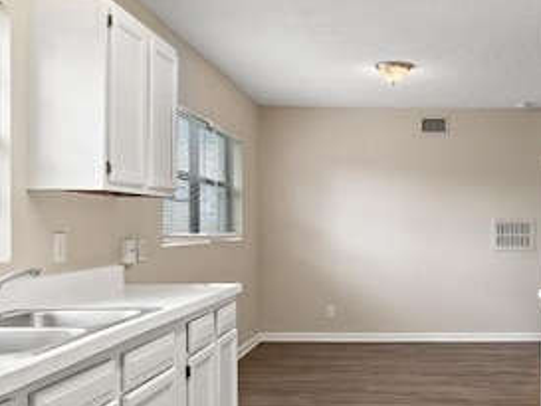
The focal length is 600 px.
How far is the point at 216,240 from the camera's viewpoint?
527cm

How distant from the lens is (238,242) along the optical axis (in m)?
5.88

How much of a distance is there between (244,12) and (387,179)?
10.4ft

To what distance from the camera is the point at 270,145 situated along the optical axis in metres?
6.73

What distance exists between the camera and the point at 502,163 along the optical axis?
6.28 meters

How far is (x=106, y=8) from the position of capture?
2619 millimetres

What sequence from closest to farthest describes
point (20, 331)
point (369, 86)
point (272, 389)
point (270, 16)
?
point (20, 331), point (270, 16), point (272, 389), point (369, 86)

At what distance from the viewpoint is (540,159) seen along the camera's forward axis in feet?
20.4

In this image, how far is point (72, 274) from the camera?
291 centimetres

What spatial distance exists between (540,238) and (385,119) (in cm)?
212

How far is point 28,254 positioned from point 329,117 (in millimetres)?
4453

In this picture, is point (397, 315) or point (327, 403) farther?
point (397, 315)

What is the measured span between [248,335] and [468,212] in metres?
2.66

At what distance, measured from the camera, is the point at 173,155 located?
10.7ft

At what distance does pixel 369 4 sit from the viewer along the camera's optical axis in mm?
3514

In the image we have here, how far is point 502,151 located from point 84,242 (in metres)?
4.72

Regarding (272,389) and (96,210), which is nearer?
(96,210)

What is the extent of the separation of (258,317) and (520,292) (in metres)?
2.83

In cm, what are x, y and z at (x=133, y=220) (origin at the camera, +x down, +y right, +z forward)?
(11, -76, 367)

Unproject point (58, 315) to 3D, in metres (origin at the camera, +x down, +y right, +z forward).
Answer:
(0.43, -0.77, 2.42)

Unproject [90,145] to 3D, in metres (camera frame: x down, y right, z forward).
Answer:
(-0.22, -0.70, 2.60)

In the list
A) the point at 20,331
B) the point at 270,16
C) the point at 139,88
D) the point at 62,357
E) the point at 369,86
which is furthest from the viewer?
the point at 369,86

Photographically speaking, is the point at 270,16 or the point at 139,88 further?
the point at 270,16
